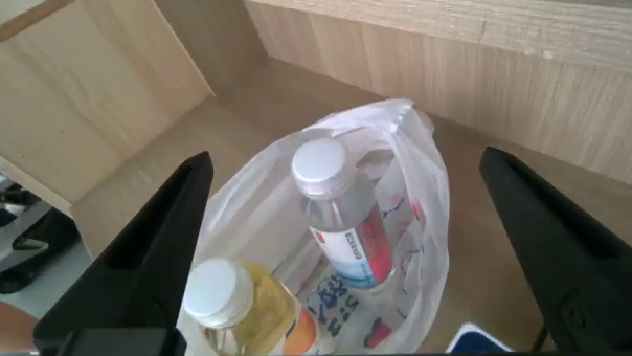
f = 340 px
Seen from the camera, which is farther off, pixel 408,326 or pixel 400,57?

In terms of distance to the camera, between pixel 408,326 and pixel 400,57 the larger belongs to pixel 400,57.

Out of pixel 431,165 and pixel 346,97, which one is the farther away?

Depth comparison of pixel 431,165 and pixel 346,97: the farther is pixel 346,97.

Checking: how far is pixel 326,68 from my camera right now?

From the viewpoint of this photo, pixel 326,68 is 624 mm away.

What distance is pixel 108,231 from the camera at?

In camera coordinates, pixel 108,231 has a depth of 542 mm.

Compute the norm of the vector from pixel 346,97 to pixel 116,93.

The estimated distance from pixel 116,93 to pixel 346,97 is 408 mm.

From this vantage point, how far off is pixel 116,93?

The z-distance from the camera to pixel 116,93 is 599 mm.

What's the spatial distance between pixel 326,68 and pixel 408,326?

Pixel 408,326 lies at a distance from pixel 326,68 of about 461 mm.

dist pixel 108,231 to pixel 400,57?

A straight line from pixel 108,231 to pixel 400,57 would be 521 mm long.

